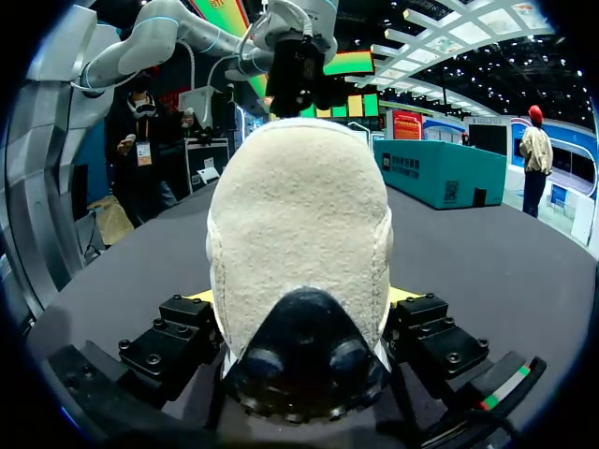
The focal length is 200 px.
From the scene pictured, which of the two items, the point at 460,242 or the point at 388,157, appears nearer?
the point at 460,242

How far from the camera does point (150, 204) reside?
1.03 metres

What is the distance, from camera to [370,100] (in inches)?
238.50

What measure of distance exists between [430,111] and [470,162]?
26.698 feet

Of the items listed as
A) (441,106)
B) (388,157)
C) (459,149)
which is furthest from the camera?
(441,106)

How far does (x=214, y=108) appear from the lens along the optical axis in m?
4.42

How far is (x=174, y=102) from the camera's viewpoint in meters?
4.10

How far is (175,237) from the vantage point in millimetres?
267

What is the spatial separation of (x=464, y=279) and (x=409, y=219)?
0.17 meters

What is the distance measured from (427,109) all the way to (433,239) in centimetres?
829.7

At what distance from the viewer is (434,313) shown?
0.207ft

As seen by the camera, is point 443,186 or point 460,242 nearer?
point 460,242

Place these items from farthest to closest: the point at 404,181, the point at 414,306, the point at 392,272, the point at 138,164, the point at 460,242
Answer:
1. the point at 138,164
2. the point at 404,181
3. the point at 460,242
4. the point at 392,272
5. the point at 414,306

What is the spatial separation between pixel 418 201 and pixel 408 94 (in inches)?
319.01

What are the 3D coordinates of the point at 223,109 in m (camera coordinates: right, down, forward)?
(-2.222, -2.909, 4.615)

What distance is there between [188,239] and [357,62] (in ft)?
21.85

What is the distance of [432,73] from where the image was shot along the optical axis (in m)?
4.32

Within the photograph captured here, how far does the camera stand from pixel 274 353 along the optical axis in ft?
0.14

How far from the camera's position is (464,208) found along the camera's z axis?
34.0 centimetres

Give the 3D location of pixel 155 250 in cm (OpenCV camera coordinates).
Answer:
(-21.3, 5.0, 22.5)

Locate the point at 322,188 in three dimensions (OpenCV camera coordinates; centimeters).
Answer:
(0.5, -0.8, 5.6)

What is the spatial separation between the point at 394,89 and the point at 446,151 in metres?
7.96

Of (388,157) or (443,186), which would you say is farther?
(388,157)
